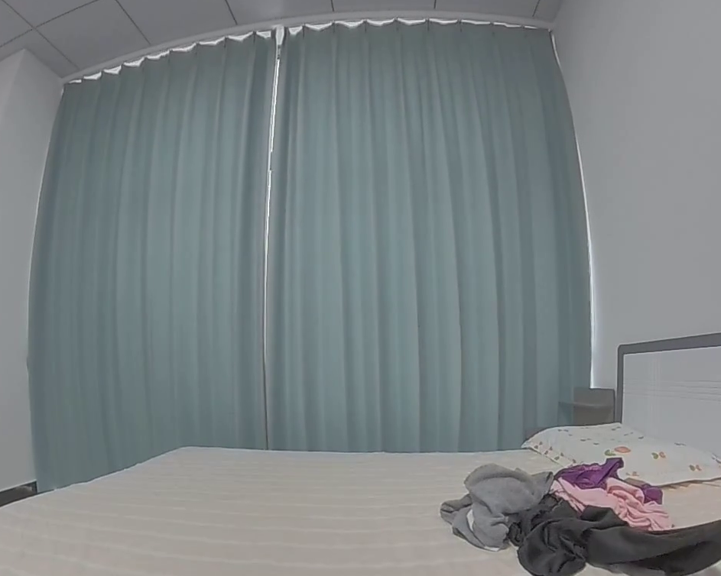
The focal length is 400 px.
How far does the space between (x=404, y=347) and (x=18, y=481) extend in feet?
8.196

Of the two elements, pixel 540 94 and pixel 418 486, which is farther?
pixel 540 94

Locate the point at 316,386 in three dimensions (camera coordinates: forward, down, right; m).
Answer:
(1.922, 0.482, -0.222)

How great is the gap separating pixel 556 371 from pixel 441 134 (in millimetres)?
1406

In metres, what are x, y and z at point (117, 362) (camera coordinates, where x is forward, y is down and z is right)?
(2.011, 0.360, -1.388)

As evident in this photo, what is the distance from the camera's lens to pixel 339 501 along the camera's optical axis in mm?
869

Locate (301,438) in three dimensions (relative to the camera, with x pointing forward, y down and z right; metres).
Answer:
(1.868, 0.746, -0.299)

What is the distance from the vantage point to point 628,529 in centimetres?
47.3

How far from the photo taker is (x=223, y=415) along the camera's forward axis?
191.0 centimetres

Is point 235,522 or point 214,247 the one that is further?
point 214,247

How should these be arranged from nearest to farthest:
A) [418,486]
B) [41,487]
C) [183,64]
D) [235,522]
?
1. [235,522]
2. [418,486]
3. [41,487]
4. [183,64]

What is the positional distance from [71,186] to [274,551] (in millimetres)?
2702

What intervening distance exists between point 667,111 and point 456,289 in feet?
4.016

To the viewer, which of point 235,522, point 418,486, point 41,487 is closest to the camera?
point 235,522

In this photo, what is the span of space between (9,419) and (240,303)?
1.650 metres

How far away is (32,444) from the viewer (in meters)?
1.939

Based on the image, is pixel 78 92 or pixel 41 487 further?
pixel 78 92

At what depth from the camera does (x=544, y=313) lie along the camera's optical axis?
6.409ft

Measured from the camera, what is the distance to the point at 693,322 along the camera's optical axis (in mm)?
1141

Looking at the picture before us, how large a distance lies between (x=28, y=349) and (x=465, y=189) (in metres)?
2.786

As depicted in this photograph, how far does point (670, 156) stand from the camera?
4.274ft

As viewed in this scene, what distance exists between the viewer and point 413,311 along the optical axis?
1977mm

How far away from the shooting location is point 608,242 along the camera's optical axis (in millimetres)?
1795
